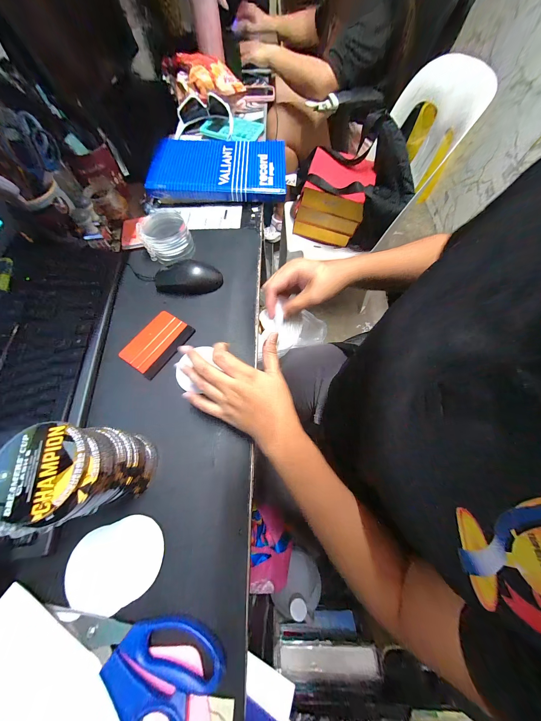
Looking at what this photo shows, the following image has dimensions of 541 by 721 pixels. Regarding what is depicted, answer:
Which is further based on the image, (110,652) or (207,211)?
(207,211)

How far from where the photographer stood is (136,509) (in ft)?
0.887

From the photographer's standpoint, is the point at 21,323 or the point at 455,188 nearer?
the point at 21,323

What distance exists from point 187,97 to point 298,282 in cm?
68.0

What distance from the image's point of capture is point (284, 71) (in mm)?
784

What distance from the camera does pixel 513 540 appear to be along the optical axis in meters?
0.132

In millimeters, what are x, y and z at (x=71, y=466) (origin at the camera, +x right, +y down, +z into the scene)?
(-163, 87, 188)

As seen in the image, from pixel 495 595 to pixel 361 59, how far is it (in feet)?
3.935

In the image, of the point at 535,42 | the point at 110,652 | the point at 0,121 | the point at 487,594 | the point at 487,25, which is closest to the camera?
the point at 487,594

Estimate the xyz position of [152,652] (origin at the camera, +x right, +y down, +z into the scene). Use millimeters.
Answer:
(-110, 275, 216)

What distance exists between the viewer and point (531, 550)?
4.94 inches

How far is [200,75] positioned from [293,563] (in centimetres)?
124.3

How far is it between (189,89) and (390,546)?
1.002 m

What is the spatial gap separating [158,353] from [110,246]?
260 mm

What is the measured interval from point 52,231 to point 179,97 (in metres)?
0.517

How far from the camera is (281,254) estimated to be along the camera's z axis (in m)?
1.257

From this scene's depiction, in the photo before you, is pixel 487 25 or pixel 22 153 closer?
pixel 22 153

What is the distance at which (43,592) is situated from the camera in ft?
0.770

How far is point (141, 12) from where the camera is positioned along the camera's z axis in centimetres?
77.1

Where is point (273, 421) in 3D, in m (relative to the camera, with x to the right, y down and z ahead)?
(0.004, 0.069, 0.261)

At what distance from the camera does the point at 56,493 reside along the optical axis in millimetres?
181

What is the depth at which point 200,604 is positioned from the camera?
0.234 m

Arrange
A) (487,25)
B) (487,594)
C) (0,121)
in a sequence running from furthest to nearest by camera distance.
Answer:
(487,25) > (0,121) > (487,594)
